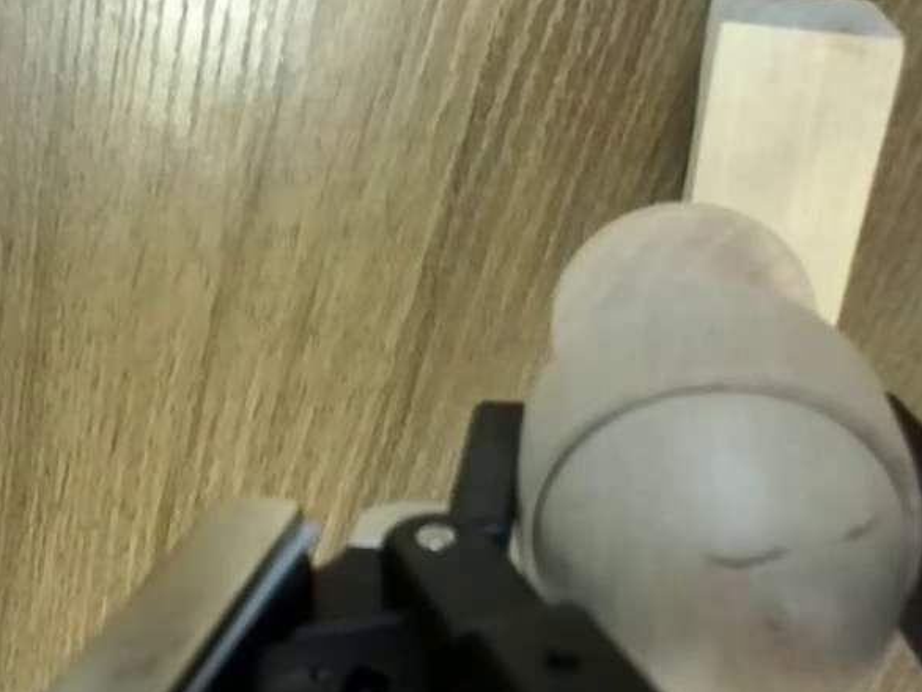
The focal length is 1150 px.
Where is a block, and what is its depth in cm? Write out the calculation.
Pixel: (798, 129)
Edges: (693, 134), (877, 167)
Apparent span = √((877 - 693)² + (167 - 134)²) = 187 px
Actual span ≈ 3.1 cm
Depth = focal length × actual span / apparent span = 1150 × 3.1 / 187 = 19.1 cm
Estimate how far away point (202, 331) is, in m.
0.26
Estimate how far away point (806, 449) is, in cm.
12.8
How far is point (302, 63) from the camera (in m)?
0.23
